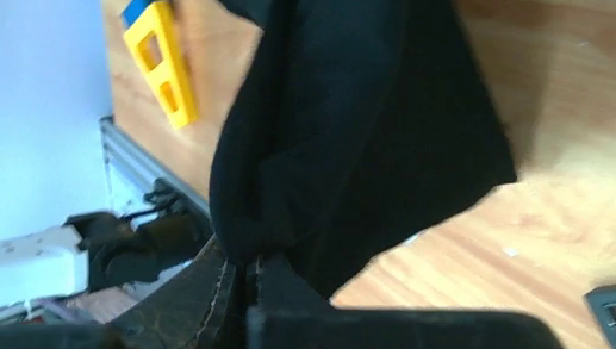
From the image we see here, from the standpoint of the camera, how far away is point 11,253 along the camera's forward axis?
47.4 cm

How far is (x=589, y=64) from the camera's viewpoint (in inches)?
9.55

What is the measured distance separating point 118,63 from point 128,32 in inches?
5.65

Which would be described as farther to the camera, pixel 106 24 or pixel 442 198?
pixel 106 24

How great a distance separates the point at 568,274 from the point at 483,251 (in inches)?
1.96

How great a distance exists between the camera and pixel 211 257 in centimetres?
10.8

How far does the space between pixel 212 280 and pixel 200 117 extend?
0.471m

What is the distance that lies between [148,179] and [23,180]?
8.64 inches

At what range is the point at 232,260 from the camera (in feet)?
0.350

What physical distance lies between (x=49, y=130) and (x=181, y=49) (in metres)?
0.351

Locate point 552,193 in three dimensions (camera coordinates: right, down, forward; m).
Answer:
(0.125, 0.010, 0.273)

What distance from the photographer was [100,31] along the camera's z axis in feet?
2.464

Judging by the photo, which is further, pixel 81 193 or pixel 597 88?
pixel 81 193

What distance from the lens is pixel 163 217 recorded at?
23.65 inches

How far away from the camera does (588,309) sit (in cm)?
27.5

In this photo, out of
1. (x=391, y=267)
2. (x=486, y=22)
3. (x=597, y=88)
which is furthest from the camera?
(x=391, y=267)

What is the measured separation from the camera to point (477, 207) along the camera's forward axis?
311mm

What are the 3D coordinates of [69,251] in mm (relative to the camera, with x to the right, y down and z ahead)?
(-240, 78, 497)

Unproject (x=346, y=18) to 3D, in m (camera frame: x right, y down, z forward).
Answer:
(0.015, -0.063, 0.207)

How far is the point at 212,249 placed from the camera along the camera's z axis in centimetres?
11.5

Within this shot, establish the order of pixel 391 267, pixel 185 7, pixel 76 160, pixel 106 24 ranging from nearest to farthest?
pixel 391 267 → pixel 185 7 → pixel 106 24 → pixel 76 160

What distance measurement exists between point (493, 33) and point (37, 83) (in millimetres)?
669
